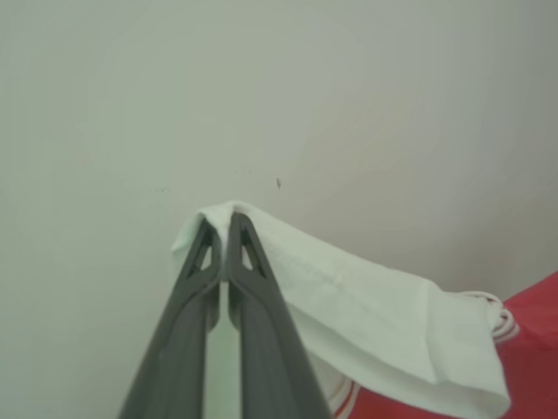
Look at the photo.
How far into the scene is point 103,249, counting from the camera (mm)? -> The camera is 269 mm from point 103,249.
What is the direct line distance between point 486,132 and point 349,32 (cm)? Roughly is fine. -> It comes to 19 cm.
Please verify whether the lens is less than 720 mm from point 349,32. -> Yes.
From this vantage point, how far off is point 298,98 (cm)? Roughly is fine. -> The depth is 30 cm.
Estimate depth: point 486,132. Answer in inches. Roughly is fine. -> It's about 16 in away.
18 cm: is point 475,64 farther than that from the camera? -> Yes.
